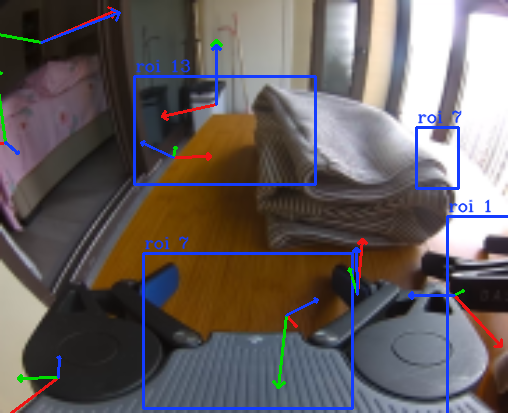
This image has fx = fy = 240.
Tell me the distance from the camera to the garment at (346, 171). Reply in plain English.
13.5 centimetres, roughly.
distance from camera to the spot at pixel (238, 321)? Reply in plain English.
The depth is 12.9 centimetres.
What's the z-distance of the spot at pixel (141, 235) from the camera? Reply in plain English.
Roughly 18.2 centimetres from the viewpoint.
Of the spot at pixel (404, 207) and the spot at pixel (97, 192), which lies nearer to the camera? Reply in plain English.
the spot at pixel (404, 207)
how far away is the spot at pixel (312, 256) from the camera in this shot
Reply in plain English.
16.7 centimetres.
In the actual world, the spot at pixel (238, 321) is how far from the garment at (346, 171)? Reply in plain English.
That's roughly 11.1 centimetres.
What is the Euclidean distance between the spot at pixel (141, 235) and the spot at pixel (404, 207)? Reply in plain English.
roughly 20.8 centimetres
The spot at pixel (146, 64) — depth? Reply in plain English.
It's roughly 138.9 centimetres from the lens.
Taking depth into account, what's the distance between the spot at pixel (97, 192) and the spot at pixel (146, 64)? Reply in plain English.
I get 103.4 centimetres.
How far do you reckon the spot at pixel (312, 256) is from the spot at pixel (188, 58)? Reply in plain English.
Around 186.8 centimetres, point to point.
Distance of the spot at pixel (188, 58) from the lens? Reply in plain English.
I'd estimate 149.9 centimetres.
